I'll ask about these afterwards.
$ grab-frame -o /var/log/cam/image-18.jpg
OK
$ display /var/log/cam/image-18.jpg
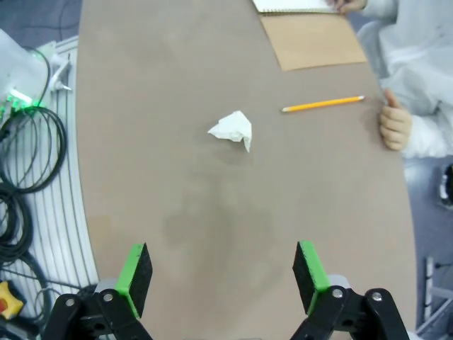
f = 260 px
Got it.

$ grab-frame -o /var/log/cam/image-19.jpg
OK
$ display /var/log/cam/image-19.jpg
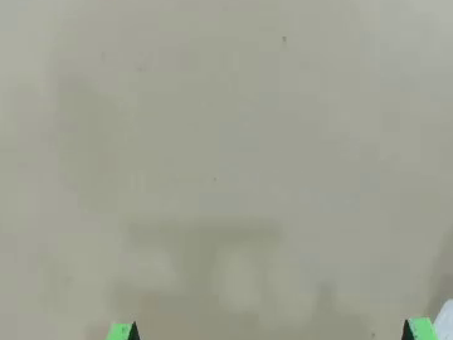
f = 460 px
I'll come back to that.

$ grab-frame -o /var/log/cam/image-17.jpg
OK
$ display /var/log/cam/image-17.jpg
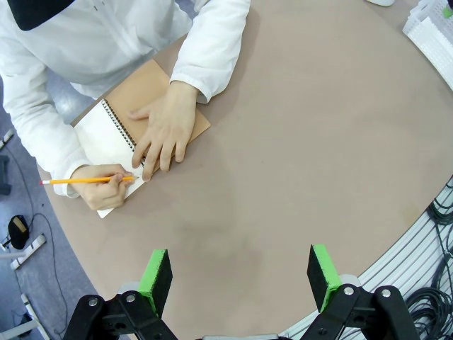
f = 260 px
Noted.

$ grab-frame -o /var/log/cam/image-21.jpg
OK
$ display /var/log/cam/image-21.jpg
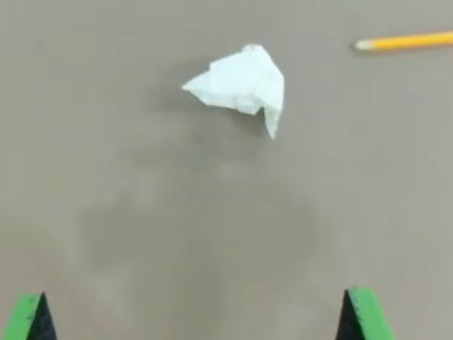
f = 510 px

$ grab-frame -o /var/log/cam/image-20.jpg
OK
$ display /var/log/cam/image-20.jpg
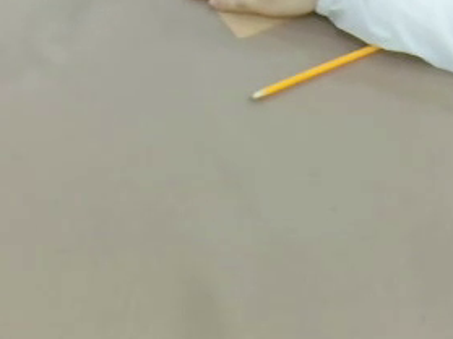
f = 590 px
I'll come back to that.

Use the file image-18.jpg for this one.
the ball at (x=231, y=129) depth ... 0.372 meters
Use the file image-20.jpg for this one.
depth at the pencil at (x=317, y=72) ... 0.600 meters
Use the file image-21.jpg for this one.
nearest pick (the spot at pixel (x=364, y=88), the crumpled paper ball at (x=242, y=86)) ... The crumpled paper ball at (x=242, y=86)
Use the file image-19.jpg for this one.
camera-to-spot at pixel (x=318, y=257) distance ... 0.249 meters
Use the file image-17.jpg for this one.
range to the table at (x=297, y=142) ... 0.442 meters
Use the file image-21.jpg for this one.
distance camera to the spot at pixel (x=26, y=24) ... 0.346 meters
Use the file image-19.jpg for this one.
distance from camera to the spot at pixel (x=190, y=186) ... 0.251 meters
